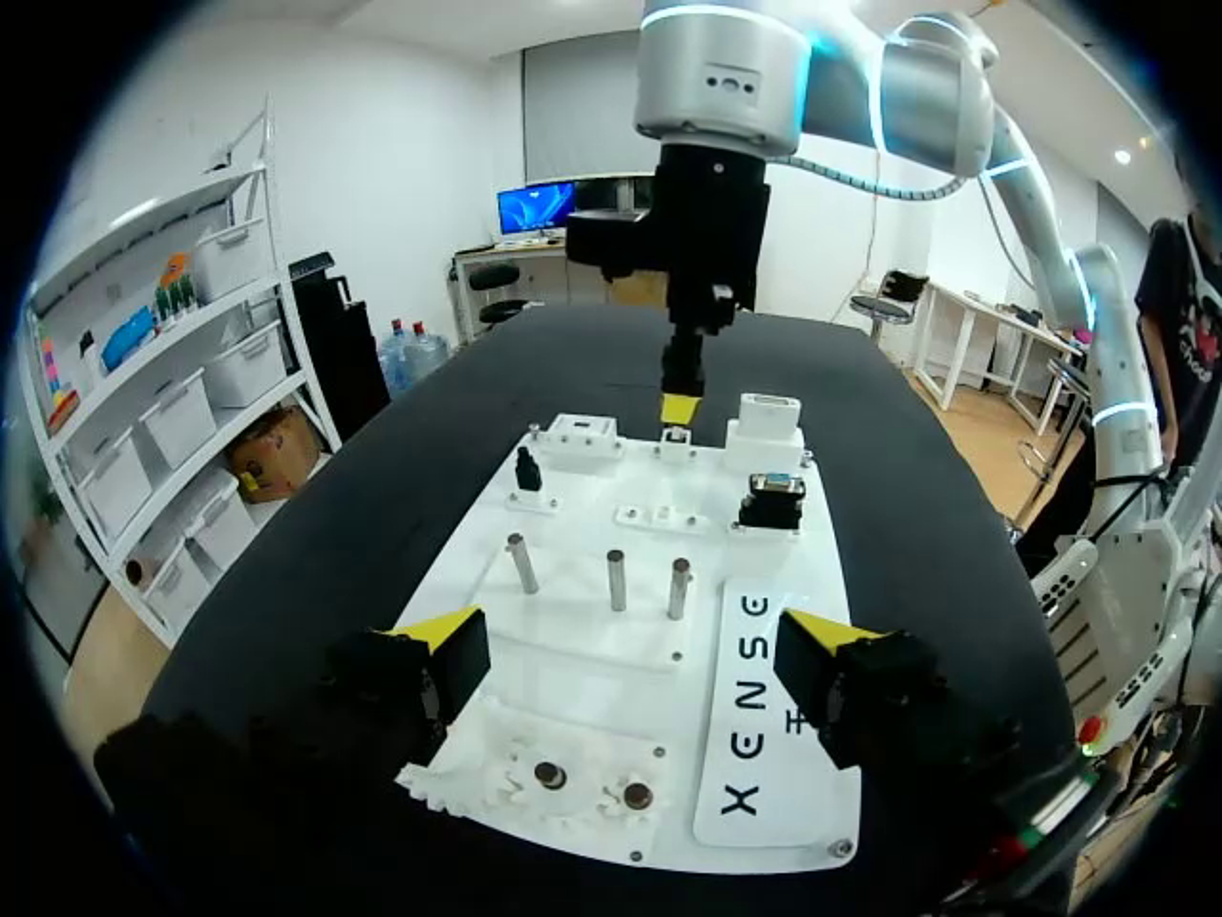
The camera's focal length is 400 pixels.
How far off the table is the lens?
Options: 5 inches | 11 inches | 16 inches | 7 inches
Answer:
7 inches
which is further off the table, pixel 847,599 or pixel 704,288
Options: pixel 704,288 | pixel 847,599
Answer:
pixel 704,288
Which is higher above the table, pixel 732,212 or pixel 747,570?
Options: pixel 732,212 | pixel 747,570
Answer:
pixel 732,212
